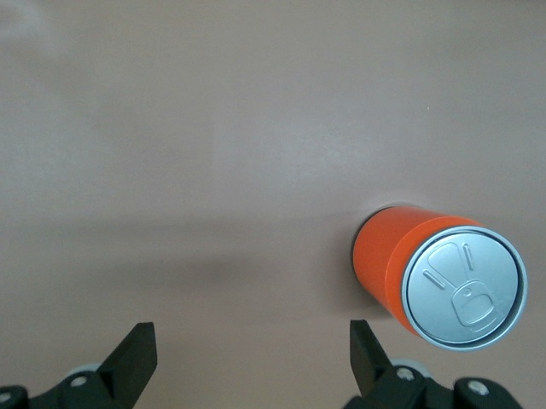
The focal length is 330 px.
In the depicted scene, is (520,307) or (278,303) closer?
(520,307)

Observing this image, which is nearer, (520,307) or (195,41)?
(520,307)

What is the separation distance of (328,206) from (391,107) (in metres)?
0.212

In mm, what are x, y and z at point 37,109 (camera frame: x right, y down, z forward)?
(-418, -169, 573)

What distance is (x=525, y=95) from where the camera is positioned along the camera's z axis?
1.980ft

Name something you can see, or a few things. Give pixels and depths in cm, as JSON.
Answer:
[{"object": "grey lid", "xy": [464, 285], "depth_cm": 41.9}]

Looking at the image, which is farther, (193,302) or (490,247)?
(193,302)

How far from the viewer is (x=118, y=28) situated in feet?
1.861

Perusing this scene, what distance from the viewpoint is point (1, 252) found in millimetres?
590

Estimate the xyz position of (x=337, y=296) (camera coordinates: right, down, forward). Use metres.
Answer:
(0.117, 0.171, 0.622)

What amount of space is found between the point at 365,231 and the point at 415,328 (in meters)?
0.193

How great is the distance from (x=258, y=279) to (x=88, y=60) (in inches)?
19.41

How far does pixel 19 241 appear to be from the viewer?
0.590 m

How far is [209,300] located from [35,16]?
58.0 centimetres

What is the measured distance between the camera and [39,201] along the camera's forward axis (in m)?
0.586

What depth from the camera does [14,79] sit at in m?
0.568

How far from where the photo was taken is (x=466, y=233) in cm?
41.5

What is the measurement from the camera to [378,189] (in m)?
0.608
